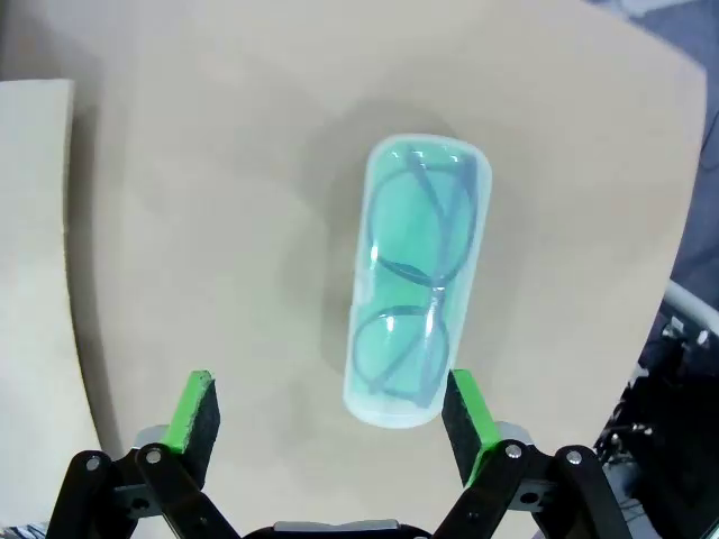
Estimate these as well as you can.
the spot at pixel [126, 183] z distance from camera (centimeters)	20.4
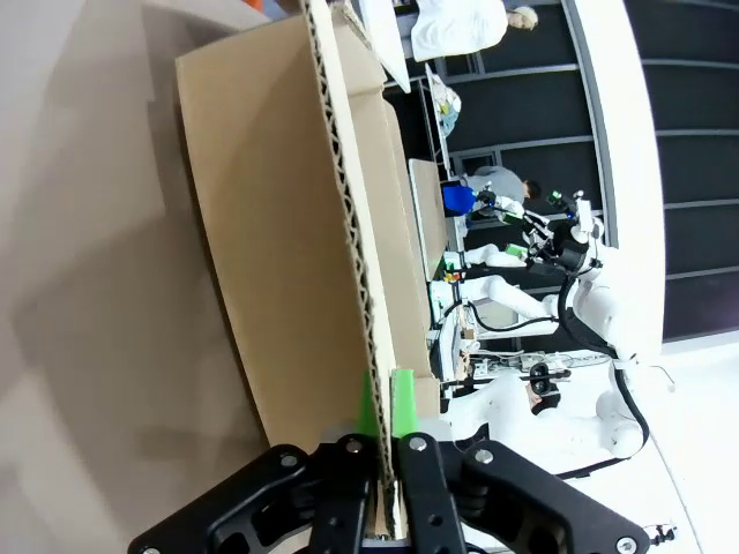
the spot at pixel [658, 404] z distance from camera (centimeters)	367.1
